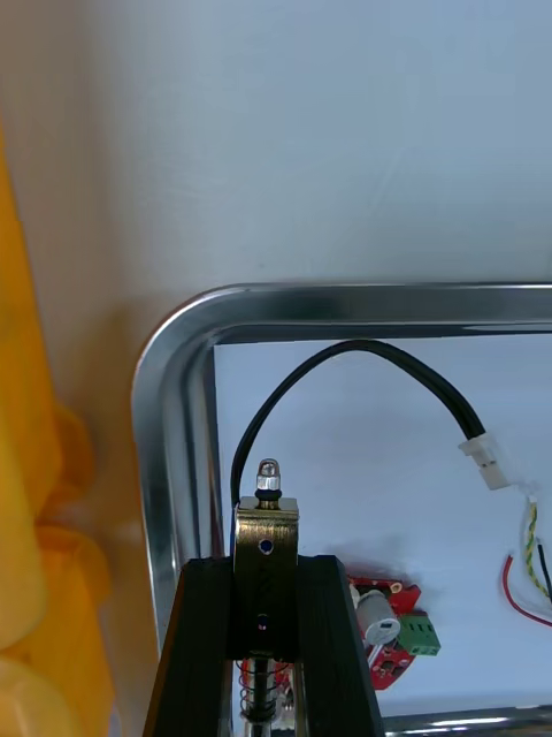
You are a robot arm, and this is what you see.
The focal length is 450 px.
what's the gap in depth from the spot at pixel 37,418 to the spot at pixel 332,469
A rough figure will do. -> 3 cm.
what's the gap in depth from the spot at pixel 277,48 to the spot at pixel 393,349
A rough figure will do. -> 3 cm.
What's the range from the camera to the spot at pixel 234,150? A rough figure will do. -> 15 cm.
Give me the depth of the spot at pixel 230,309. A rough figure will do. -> 14 cm.
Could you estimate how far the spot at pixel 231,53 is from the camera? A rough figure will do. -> 14 cm.
